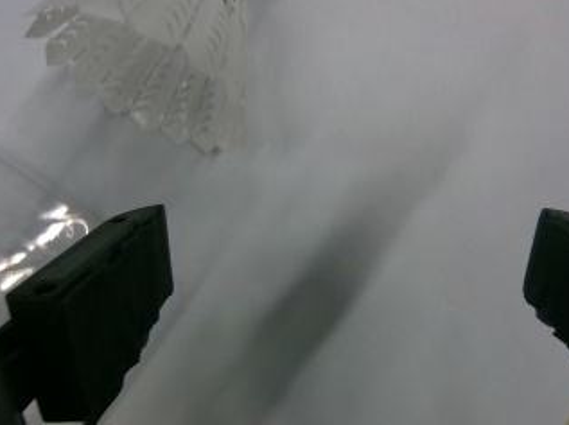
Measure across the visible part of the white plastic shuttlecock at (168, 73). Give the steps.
True size ≈ 6.2 cm
Opposite edges: (70, 73), (245, 73)
Size in the image = 245 − 70 = 175 px
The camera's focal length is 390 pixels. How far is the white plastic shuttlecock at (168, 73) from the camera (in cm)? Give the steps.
Distance = focal length × true size ÷ size in the image = 390 × 6.2 ÷ 175 = 13.8 cm
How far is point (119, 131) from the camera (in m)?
0.142
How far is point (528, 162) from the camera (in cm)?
15.7
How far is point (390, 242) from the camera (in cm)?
15.4
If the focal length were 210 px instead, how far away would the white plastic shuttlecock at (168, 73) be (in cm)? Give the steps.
Distance = focal length × true size ÷ size in the image = 210 × 6.2 ÷ 175 = 7.4 cm
